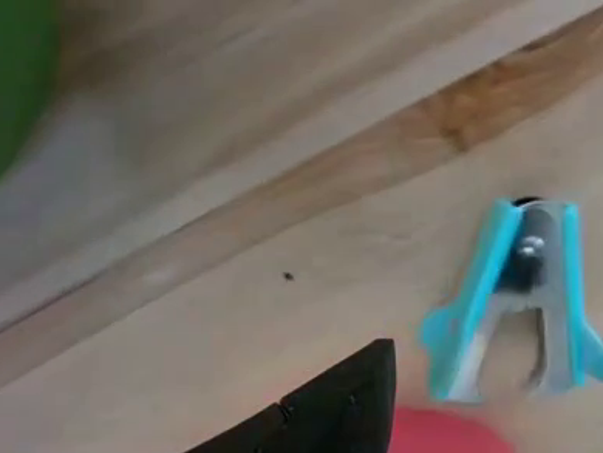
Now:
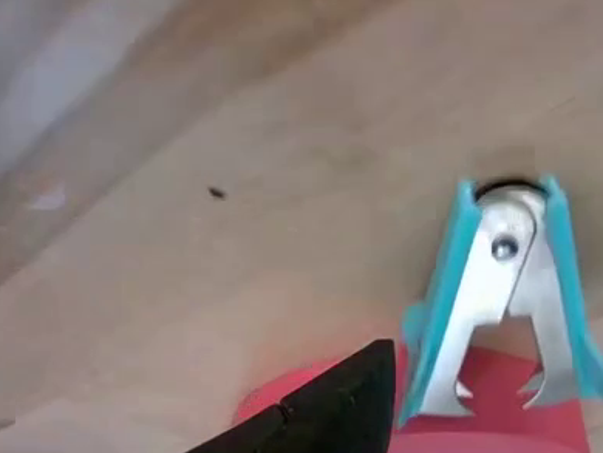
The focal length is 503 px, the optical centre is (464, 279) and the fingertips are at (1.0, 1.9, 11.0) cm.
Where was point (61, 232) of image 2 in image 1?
[160, 296]
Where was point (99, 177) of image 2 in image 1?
[203, 262]
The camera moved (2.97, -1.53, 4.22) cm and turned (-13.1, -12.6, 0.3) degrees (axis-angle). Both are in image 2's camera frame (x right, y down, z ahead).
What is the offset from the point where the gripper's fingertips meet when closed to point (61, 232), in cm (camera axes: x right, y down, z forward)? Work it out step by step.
Same point in image 1: (160, 296)
Lens distortion: small
Without the rotation = (160, 296) rotated by (13.1, 12.6, -0.3) degrees = (292, 185)
Parallax in x = 292 - 61 = 231 px
Pixels from centre = 292 - 464 = -172 px
Depth = (focal length · move right - pixels from centre · move ahead) / parallax = (503 · 2.97 - (-172) · 4.22) / 231 = (1493.91 - (-725.84)) / 231 = 2219.75 / 231 = 9.6 cm
Right of the camera = (x - centre x) · depth / focal length = (61 - 464) · 9.6 / 503 = -7.7 cm
Down from the camera = (y - centre y) · depth / focal length = (232 - 279) · 9.6 / 503 = -0.9 cm
Offset = (right, down, depth) - fingertips = (-7.7, -0.9, 9.6) - (1.0, 1.9, 11.0) = (-8.7, -2.8, -1.4) cm
If I closed now, would that point be between the fingertips? no
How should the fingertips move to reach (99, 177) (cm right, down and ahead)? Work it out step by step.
Same point in image 1: (203, 262)
Lens distortion: small
Without the rotation = (203, 262) rotated by (13.1, 12.6, -0.3) degrees = (325, 151)
Parallax in x = 325 - 99 = 226 px
Pixels from centre = 325 - 464 = -139 px
Depth = (focal length · move right - pixels from centre · move ahead) / parallax = (503 · 2.97 - (-139) · 4.22) / 226 = (1493.91 - (-586.58)) / 226 = 2080.49 / 226 = 9.2 cm
Right of the camera = (x - centre x) · depth / focal length = (99 - 464) · 9.2 / 503 = -6.7 cm
Down from the camera = (y - centre y) · depth / focal length = (177 - 279) · 9.2 / 503 = -1.9 cm
Offset = (right, down, depth) - fingertips = (-6.7, -1.9, 9.2) - (1.0, 1.9, 11.0) = (-7.7, -3.8, -1.8) cm
If I closed now, would that point be between the fingertips? no
